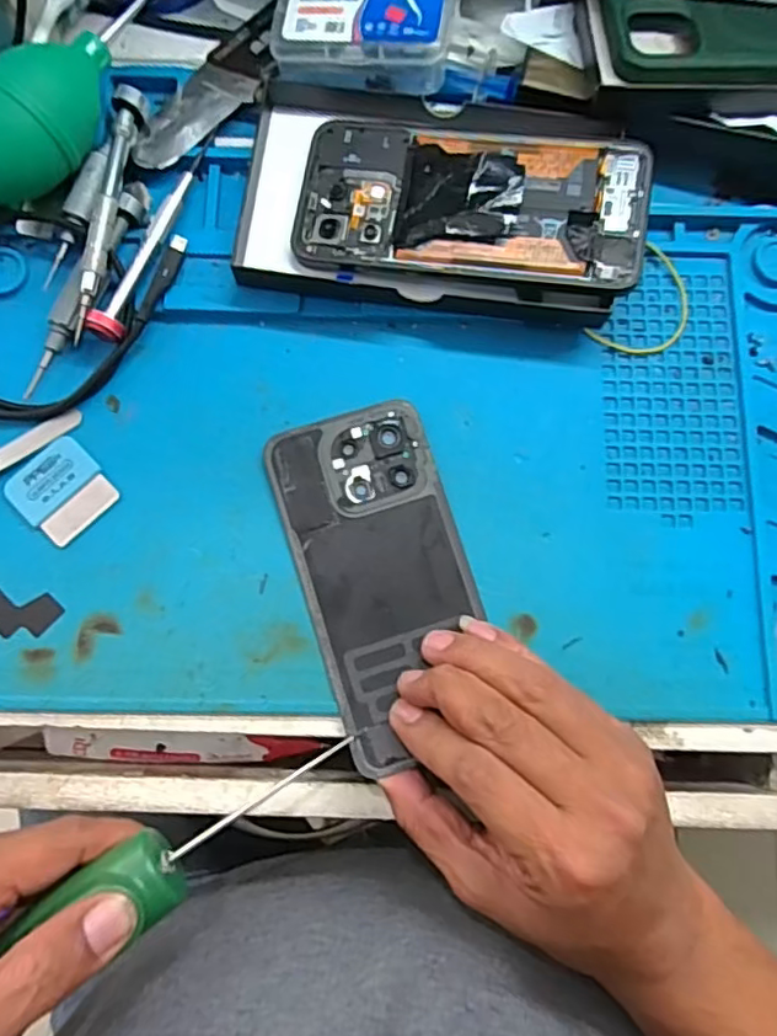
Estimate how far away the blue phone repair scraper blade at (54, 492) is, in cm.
32.3
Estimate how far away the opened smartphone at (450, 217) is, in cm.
32.7
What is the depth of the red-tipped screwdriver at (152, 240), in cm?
33.7
